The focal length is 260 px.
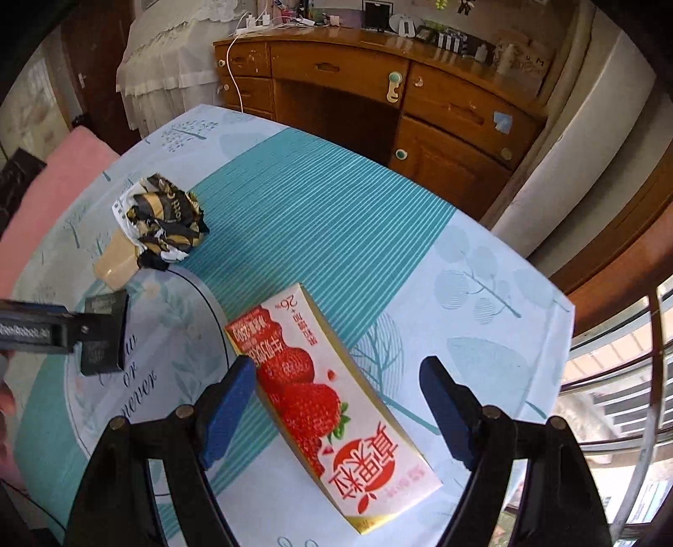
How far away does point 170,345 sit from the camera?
16.0 centimetres

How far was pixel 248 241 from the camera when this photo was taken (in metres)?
0.202

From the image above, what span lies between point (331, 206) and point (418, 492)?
223mm

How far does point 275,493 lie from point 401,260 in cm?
19.5

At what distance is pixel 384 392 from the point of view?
156 millimetres

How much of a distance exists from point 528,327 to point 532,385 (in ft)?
0.168

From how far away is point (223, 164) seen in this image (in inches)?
9.80

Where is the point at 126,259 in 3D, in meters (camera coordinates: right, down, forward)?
(-0.182, -0.025, 0.165)

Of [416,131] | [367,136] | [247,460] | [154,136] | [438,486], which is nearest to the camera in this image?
[438,486]

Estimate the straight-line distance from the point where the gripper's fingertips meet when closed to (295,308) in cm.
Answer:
3.6

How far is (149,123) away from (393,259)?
174.9 centimetres

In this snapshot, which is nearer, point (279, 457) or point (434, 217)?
point (279, 457)

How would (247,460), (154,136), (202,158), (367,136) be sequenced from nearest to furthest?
(247,460) < (202,158) < (154,136) < (367,136)

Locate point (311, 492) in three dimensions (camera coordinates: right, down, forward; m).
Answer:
(-0.017, 0.129, 0.124)

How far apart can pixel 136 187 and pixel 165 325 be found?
0.352ft

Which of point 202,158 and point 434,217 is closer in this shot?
point 434,217

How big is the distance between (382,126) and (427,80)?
9.97 inches

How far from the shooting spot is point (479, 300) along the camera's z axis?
0.188 m

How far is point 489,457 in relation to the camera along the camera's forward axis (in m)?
0.050

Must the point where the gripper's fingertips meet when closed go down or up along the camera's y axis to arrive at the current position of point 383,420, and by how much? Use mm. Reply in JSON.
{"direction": "down", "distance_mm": 27}

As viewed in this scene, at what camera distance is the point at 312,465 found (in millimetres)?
100

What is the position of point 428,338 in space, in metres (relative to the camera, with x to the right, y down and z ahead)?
(0.064, 0.035, 0.173)

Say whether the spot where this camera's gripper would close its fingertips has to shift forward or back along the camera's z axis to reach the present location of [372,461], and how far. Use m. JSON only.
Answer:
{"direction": "back", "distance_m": 0.026}

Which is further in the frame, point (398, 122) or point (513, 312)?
point (398, 122)

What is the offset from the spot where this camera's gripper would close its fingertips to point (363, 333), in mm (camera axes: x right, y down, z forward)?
(16, -6, 44)

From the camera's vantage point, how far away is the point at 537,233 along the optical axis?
0.450m

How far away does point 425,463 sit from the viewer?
0.339 feet
